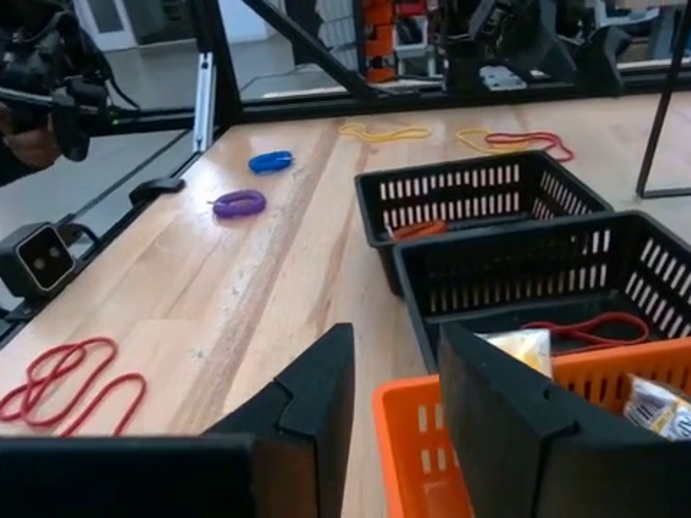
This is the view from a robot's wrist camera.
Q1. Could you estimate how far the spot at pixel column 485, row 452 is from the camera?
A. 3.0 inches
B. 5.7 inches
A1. A

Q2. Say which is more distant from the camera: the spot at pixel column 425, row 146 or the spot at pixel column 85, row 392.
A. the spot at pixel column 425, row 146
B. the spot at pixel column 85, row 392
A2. A

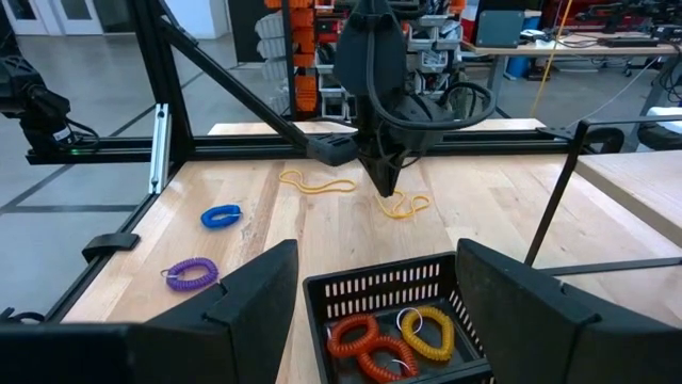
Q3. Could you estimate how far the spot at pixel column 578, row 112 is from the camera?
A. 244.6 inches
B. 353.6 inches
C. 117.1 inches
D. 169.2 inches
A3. C

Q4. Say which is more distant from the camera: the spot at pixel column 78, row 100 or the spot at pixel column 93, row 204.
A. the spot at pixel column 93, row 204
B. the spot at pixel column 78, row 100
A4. B

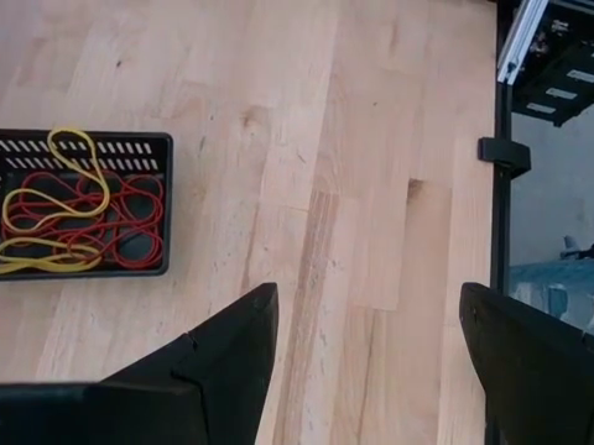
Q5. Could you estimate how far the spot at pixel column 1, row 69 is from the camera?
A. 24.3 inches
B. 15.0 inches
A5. B

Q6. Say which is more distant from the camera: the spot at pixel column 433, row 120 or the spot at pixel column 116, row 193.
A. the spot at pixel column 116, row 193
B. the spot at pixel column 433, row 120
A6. B

